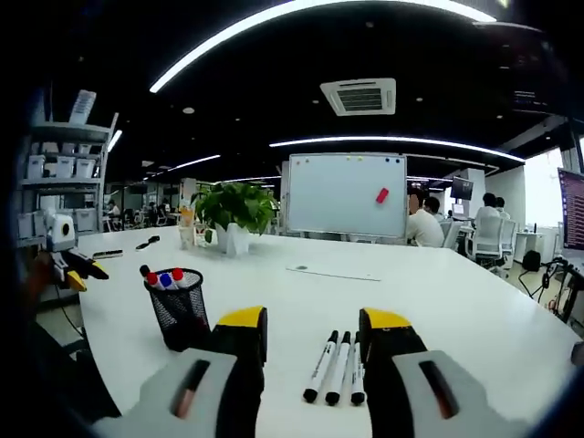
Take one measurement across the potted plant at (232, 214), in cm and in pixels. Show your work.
True size: about 27.1 cm
Endpoints: (214, 228), (266, 191)
Apparent size = sqrt((266 - 214)^2 + (228 - 191)^2) = 64 px
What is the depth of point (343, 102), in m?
2.338
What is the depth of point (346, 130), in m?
3.623
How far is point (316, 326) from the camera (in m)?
0.290
